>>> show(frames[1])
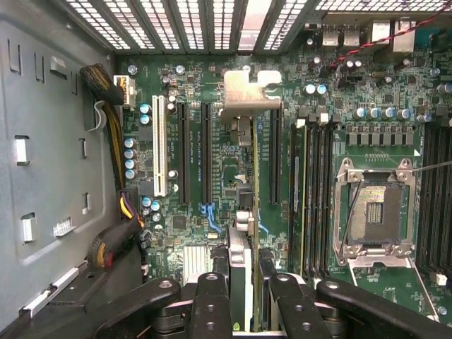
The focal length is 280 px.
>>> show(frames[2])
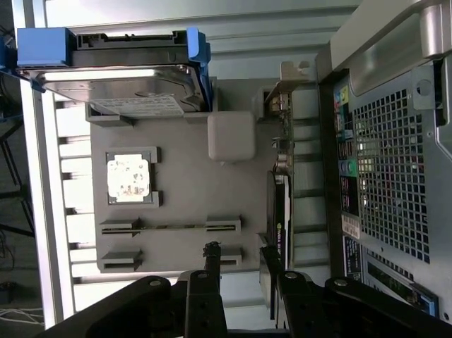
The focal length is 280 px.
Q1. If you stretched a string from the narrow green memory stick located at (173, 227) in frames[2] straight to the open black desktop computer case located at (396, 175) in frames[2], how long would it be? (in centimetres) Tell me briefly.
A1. Best guess: 20.8 centimeters.

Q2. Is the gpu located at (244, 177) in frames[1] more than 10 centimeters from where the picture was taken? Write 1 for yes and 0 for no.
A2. 1

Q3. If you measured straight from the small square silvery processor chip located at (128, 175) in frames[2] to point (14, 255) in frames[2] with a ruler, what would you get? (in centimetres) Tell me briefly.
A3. About 124.0 centimeters apart.

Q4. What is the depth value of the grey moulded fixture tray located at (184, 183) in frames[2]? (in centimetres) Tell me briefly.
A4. Maybe 30.3 centimeters.

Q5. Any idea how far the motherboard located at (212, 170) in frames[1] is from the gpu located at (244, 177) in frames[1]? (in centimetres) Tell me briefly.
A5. approx 3.0 centimeters

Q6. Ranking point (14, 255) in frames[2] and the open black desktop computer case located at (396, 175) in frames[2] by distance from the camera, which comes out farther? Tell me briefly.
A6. Point (14, 255) in frames[2], I'd say.

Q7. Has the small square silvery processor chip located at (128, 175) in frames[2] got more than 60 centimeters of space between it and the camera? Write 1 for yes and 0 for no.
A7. 0

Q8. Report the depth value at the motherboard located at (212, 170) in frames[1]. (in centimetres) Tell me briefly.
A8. 25.3 centimeters from the camera.

